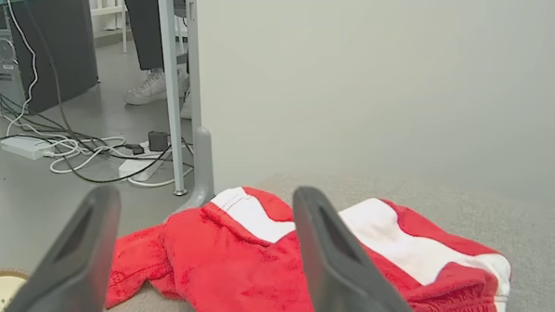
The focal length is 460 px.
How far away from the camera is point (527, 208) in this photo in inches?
17.65

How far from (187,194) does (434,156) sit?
676 millimetres

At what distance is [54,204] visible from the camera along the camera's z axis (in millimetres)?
1167

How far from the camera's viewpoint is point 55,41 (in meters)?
1.849

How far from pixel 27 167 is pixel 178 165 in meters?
0.578

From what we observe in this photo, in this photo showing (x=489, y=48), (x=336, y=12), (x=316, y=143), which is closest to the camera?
(x=489, y=48)

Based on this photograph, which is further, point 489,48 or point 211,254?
point 489,48

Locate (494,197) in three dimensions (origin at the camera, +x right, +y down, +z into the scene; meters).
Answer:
(0.212, 0.042, 0.473)

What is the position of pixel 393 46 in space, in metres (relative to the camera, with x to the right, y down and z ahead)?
(0.185, -0.173, 0.760)

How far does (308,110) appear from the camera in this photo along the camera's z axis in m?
0.874

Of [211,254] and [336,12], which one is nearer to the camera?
[211,254]

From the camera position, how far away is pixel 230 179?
3.377 feet

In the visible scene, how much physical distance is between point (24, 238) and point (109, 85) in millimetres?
1284

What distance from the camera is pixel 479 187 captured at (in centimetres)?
77.4

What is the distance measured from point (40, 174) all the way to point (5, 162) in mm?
195

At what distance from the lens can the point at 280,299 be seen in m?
0.272

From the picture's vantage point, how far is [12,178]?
1317mm

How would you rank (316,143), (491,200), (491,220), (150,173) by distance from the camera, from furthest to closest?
(150,173)
(316,143)
(491,200)
(491,220)

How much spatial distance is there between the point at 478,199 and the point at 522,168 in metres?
0.322

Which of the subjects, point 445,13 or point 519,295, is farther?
point 445,13

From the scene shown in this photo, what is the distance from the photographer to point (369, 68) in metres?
0.791

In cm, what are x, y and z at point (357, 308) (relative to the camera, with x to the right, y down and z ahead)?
(1.3, 2.4, 7.2)

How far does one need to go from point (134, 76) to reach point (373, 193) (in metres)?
2.084
